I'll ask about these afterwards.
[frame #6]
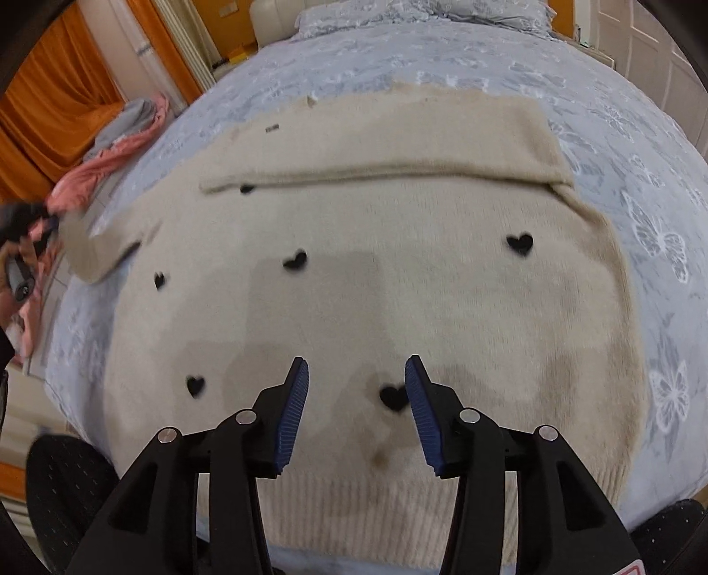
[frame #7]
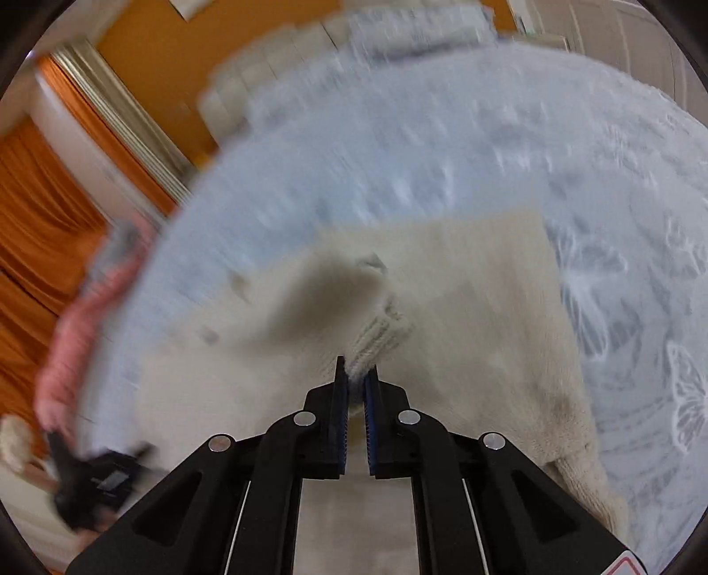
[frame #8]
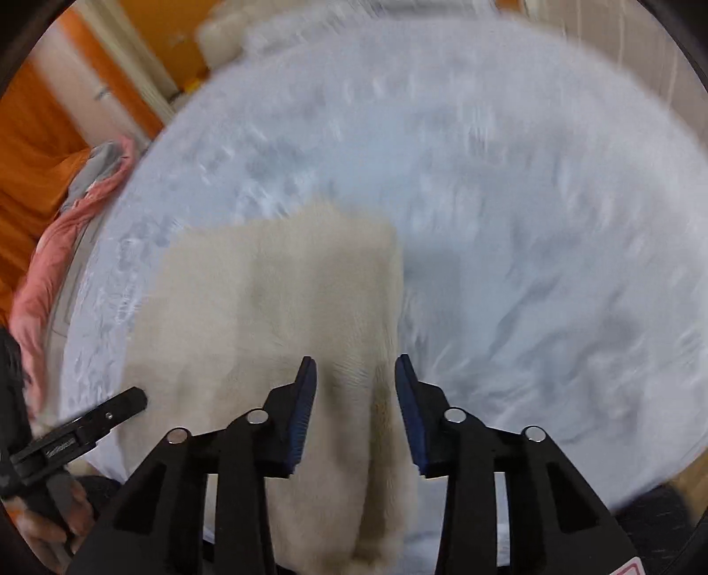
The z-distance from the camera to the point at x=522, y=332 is 6 inches.
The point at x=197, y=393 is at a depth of 6 inches.
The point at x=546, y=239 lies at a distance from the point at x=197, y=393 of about 11 inches.
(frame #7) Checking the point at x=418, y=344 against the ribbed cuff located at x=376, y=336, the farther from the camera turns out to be the point at x=418, y=344.
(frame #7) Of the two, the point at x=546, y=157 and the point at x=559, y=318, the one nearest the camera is the point at x=559, y=318.
